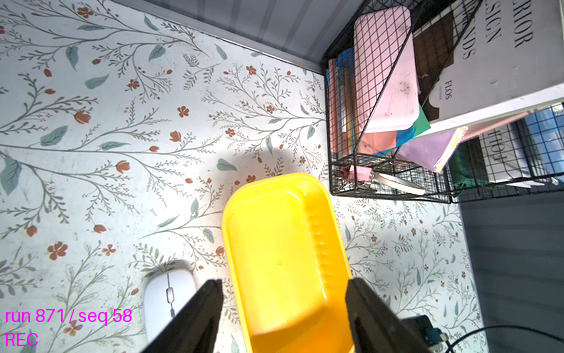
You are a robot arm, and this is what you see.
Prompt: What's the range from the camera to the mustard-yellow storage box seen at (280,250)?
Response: 30.8cm

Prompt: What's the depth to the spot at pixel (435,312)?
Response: 43.1cm

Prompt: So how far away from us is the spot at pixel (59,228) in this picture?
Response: 22.2cm

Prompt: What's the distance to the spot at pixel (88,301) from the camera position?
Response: 22.1cm

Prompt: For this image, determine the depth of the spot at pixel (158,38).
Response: 30.7cm

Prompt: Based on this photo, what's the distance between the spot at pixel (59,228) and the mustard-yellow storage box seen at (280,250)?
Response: 26.9cm

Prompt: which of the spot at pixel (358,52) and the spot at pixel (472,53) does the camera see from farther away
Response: the spot at pixel (358,52)

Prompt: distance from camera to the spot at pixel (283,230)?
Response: 31.6cm

